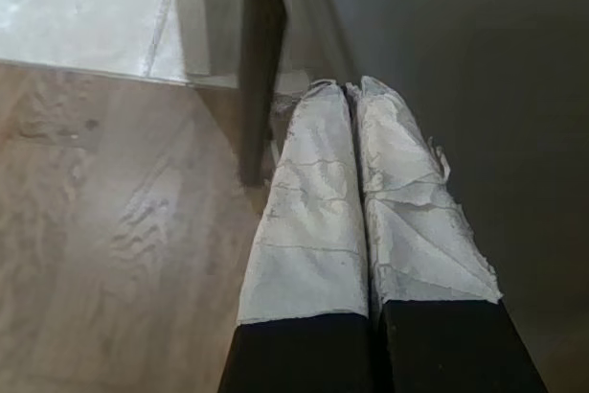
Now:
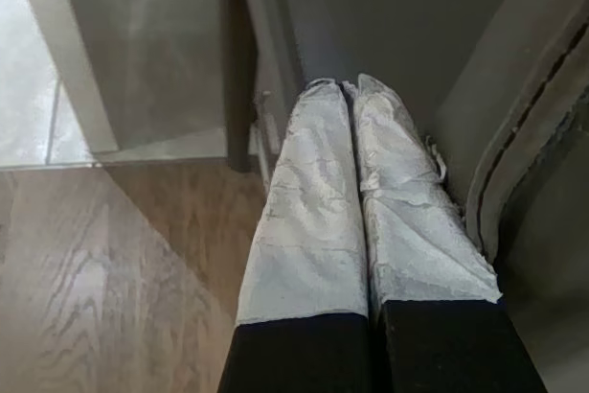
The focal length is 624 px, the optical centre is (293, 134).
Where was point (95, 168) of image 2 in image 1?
[187, 87]
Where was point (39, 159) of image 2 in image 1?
[139, 71]
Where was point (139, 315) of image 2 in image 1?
[206, 221]
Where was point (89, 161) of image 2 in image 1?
[183, 81]
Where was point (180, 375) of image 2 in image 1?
[234, 279]
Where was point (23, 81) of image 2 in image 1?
[135, 2]
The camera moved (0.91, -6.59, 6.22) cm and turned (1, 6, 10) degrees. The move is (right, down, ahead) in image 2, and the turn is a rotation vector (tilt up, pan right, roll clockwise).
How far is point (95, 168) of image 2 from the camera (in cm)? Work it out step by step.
Match in image 1: (187, 87)
Lens distortion: small
Without the rotation = (187, 87) rotated by (-1, -6, -10) degrees = (113, 122)
Disparity in y = 122 - 168 = -46 px
Pixels from centre = 122 - 134 = -12 px
Depth = (focal length · move down - pixels from centre · move ahead) / disparity = (624 · (-6.59) - (-12) · 6.22) / (-46) = (-4112.16 - (-74.64)) / (-46) = -4037.52 / (-46) = 87.8 cm
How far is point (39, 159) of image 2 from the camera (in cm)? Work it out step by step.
Match in image 1: (139, 71)
Lens distortion: small
Without the rotation = (139, 71) rotated by (-1, -6, -10) degrees = (60, 114)
Disparity in y = 114 - 159 = -45 px
Pixels from centre = 114 - 134 = -20 px
Depth = (focal length · move down - pixels from centre · move ahead) / disparity = (624 · (-6.59) - (-20) · 6.22) / (-45) = (-4112.16 - (-124.4)) / (-45) = -3987.76 / (-45) = 88.6 cm
